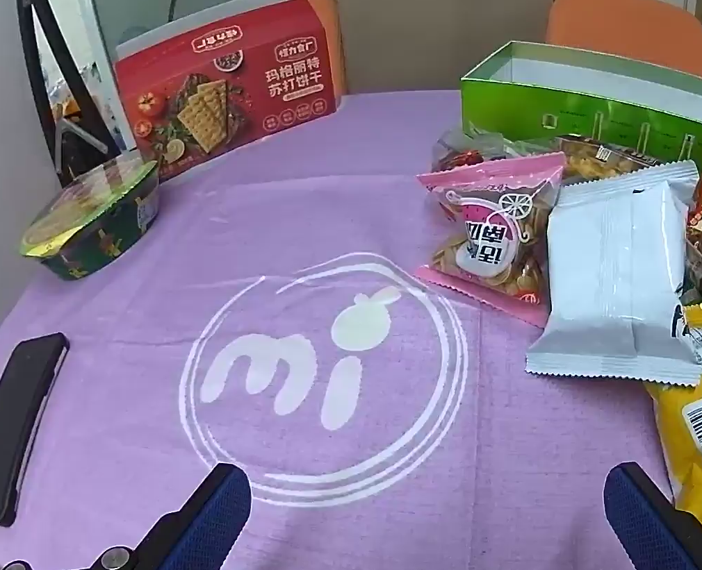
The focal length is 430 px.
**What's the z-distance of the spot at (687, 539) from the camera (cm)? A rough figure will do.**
5 centimetres.

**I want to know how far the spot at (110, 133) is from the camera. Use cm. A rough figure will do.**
56 centimetres.

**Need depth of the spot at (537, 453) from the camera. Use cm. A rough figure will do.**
15 centimetres.

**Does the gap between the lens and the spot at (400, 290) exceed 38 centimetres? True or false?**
False.

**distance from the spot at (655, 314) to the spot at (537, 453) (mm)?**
73 millimetres.

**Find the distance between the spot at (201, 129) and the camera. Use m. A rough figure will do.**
0.43 metres.

